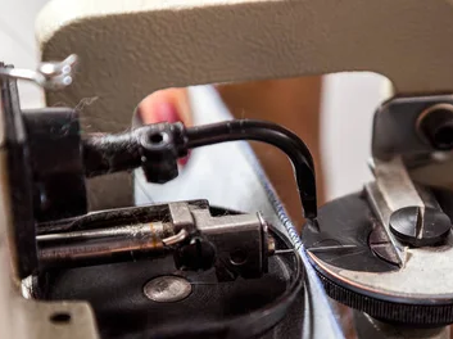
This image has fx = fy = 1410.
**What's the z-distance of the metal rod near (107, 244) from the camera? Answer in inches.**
13.5

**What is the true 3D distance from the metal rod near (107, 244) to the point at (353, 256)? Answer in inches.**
2.7

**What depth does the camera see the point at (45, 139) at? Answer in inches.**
12.4

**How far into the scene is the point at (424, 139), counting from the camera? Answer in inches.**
17.1

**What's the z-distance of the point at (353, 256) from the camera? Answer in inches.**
14.8

